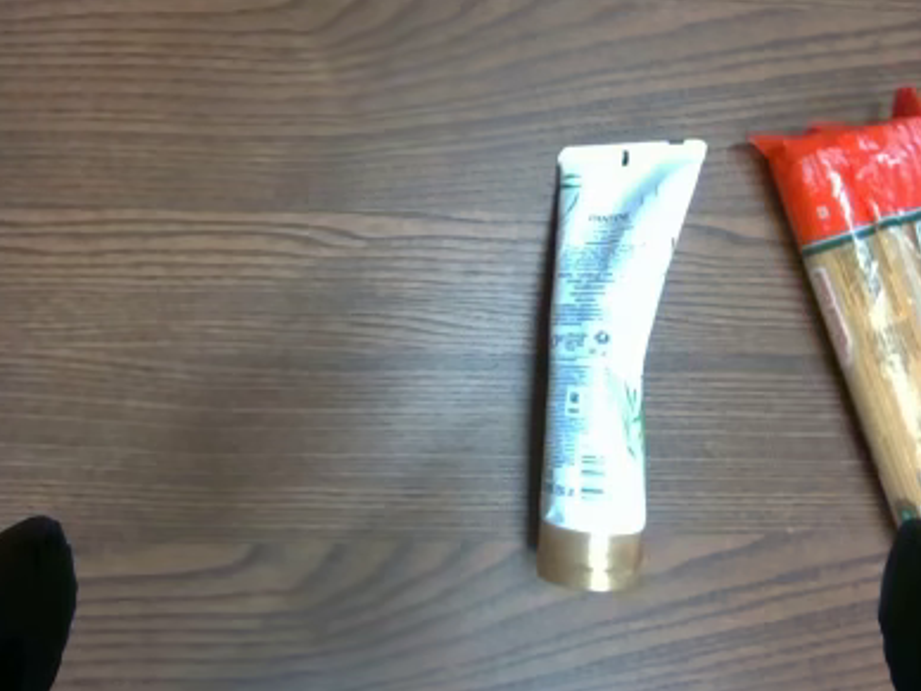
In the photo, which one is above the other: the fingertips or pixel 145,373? Pixel 145,373.
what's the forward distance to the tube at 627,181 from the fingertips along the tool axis 287 millimetres.
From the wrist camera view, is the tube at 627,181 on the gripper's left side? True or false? False.
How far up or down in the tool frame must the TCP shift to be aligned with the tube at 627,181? Down: 45 millimetres.
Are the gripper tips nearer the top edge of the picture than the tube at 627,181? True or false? False.
